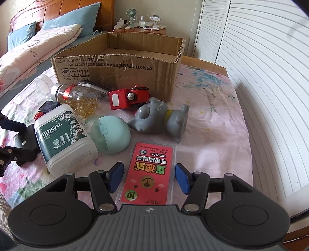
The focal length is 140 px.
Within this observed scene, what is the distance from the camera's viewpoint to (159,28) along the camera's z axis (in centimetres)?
108.0

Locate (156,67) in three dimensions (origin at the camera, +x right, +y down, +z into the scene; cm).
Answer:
(1.0, -9.8, 19.9)

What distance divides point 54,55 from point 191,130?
0.978 meters

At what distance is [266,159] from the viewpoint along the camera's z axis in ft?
0.935

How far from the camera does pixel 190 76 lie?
32.5 cm

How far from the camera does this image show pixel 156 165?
6.15 inches

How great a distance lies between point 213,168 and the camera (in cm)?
16.4

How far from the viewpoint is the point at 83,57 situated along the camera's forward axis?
20.6 centimetres

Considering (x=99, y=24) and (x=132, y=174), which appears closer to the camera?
(x=132, y=174)

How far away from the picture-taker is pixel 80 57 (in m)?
0.205

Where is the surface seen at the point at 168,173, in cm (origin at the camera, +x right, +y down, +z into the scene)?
(2.0, 4.4, 15.1)

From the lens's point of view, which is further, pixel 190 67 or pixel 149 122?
pixel 190 67

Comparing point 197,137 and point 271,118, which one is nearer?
point 197,137

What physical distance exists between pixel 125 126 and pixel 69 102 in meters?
0.100

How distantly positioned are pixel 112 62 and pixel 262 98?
40.7 centimetres

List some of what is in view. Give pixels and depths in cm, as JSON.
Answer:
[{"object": "red toy", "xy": [127, 97], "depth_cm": 19.6}, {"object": "mint case", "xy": [110, 133], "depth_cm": 17.0}, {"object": "pink card pack", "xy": [148, 174], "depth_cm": 14.9}]

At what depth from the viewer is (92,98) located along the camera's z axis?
0.214 metres

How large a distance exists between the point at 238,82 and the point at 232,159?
433 millimetres
